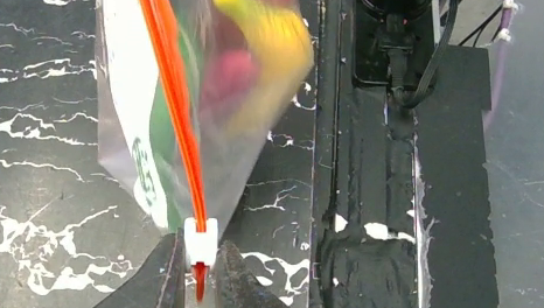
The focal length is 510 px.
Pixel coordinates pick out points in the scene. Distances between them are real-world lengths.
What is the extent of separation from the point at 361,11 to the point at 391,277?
0.792 ft

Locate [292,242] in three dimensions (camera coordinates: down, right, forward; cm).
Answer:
(6.8, 1.5, 38.9)

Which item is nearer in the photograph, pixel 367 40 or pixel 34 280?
pixel 34 280

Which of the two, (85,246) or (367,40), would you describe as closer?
(85,246)

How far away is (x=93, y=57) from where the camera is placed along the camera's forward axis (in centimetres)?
45.9

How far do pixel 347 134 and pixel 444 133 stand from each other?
0.253 feet

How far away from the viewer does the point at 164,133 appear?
0.148 m

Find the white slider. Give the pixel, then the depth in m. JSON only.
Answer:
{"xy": [200, 239], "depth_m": 0.133}

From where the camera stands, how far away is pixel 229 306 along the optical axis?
0.091 m

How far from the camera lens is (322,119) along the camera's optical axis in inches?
17.28

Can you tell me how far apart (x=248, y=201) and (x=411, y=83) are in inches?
6.84

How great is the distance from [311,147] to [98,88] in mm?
191

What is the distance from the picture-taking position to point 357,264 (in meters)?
0.385

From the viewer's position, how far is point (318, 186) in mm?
411

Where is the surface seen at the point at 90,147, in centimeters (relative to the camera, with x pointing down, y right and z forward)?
(-0.6, -15.5, 41.7)

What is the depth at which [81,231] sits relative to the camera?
384 millimetres

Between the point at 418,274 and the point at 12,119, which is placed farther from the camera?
the point at 12,119

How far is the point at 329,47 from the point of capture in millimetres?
472
